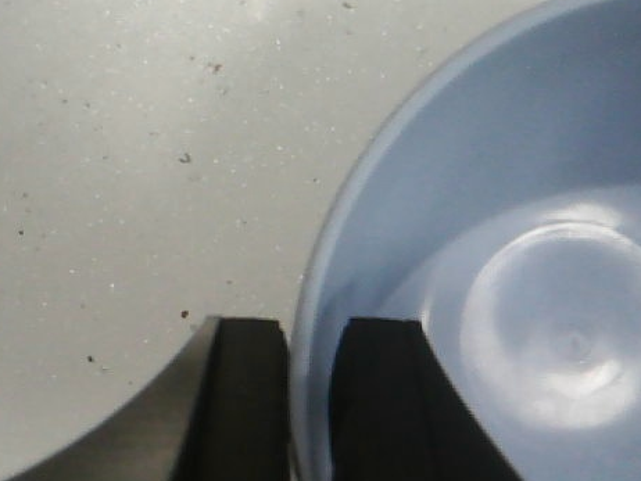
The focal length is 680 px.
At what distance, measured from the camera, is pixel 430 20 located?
0.164 meters

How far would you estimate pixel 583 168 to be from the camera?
0.148 m

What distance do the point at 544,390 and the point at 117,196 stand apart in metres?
0.110

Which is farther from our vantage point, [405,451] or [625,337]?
[625,337]

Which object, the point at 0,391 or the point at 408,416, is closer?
the point at 408,416

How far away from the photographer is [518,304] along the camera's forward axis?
157mm

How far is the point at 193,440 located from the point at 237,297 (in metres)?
0.082

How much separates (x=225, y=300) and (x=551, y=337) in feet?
0.251

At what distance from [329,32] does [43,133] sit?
0.238 feet

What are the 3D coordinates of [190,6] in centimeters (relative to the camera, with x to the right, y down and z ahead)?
(-3.1, -5.7, 16.3)

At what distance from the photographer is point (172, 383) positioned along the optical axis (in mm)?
94

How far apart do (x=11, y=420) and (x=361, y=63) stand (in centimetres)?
11.8

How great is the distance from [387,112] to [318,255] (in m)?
0.060

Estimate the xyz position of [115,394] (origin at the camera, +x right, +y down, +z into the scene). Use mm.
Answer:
(-48, 36, 162)

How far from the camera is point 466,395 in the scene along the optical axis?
15.8 cm

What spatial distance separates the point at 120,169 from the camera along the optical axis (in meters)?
0.162

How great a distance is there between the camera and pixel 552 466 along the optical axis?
159 mm

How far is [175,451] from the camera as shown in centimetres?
7.7

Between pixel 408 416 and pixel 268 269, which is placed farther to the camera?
pixel 268 269

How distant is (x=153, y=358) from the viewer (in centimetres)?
16.3

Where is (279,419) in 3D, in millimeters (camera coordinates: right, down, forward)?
(-5, 23, 90)
